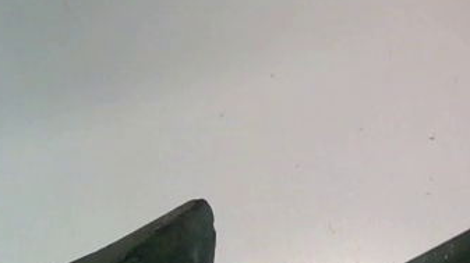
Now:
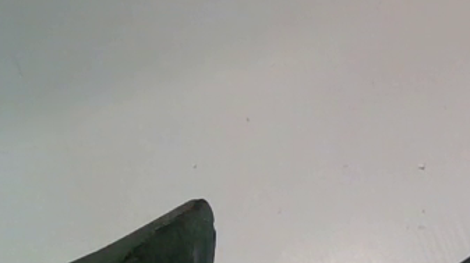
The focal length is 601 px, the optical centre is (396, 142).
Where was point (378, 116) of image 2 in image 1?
[392, 85]
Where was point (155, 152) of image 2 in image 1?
[185, 98]
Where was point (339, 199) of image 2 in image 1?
[353, 160]
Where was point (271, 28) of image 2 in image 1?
out of view
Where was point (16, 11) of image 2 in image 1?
out of view
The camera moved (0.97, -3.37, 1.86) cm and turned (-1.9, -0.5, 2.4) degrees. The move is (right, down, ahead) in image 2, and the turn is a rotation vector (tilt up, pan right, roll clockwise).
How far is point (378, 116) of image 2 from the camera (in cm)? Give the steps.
Same point in image 1: (392, 85)
Lens distortion: small
With the camera's turn undone = (392, 85) rotated by (1.9, 0.5, -2.4) degrees = (394, 65)
Parallax in y = 65 - 116 = -51 px
Pixels from centre = 65 - 142 = -77 px
Depth = (focal length * move down - pixels from centre * move ahead) / parallax = (601 * (-3.37) - (-77) * 1.86) / (-51) = (-2025.37 - (-143.22)) / (-51) = -1882.15 / (-51) = 36.9 cm
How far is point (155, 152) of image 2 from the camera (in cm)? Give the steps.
Same point in image 1: (185, 98)
Lens distortion: small
With the camera's turn undone = (185, 98) rotated by (1.9, 0.5, -2.4) degrees = (188, 87)
Parallax in y = 87 - 152 = -65 px
Pixels from centre = 87 - 142 = -55 px
Depth = (focal length * move down - pixels from centre * move ahead) / parallax = (601 * (-3.37) - (-55) * 1.86) / (-65) = (-2025.37 - (-102.3)) / (-65) = -1923.07 / (-65) = 29.6 cm
